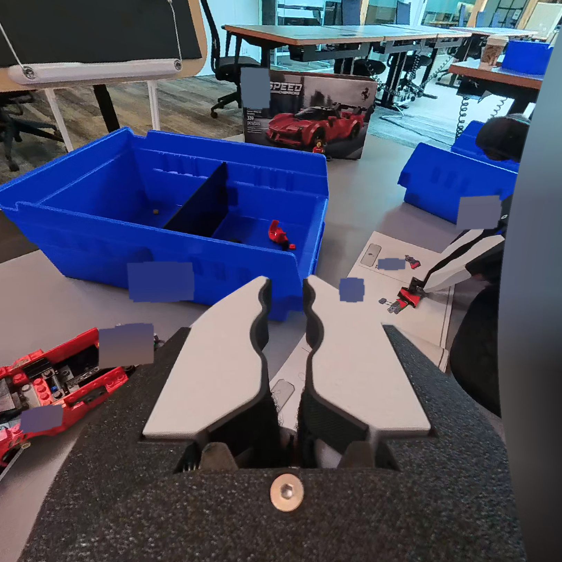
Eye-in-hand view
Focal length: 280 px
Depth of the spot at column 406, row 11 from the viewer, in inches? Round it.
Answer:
154
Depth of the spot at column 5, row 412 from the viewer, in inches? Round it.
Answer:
8
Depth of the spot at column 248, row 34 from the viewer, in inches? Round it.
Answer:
88
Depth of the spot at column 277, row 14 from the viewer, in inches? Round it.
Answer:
182
